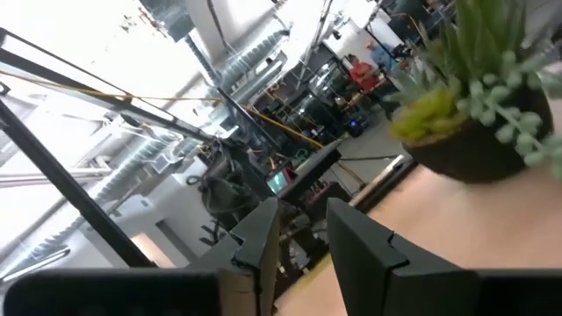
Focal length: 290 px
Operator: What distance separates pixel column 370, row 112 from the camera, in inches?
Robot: 198.8in.
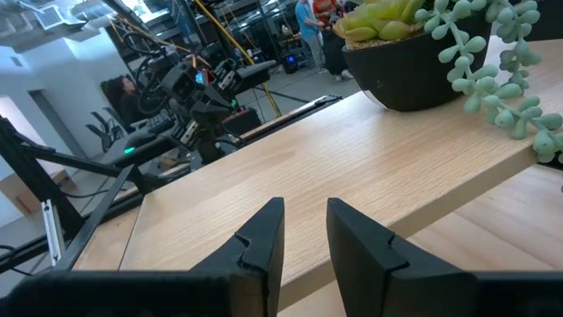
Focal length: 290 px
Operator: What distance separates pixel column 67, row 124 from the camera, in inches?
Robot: 186.0in.
